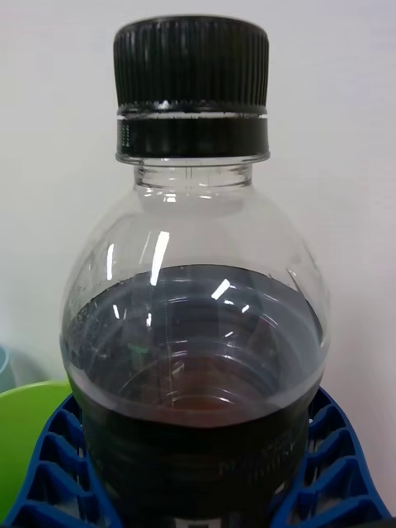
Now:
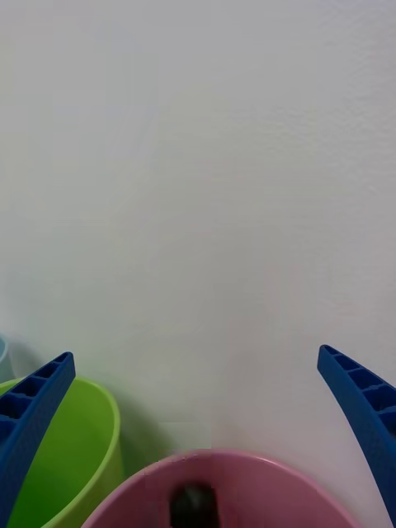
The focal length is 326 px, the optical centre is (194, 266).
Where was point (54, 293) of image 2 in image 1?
[52, 302]
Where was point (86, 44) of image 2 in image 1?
[73, 58]
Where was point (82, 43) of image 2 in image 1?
[69, 57]
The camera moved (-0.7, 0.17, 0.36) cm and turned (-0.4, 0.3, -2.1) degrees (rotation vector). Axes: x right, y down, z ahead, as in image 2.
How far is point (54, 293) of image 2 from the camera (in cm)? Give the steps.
In image 1: (52, 302)
Lens distortion: small
With the camera's turn undone = (52, 302) rotated by (0.4, -0.3, 2.1) degrees = (49, 295)
Disparity in x = 49 - 54 = -5 px, too small to triangulate
Depth by eye ≈ 33.8 cm
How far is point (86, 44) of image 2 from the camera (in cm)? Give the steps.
In image 1: (73, 58)
Lens distortion: too large to triangulate
Depth by eye ≈ 22.8 cm
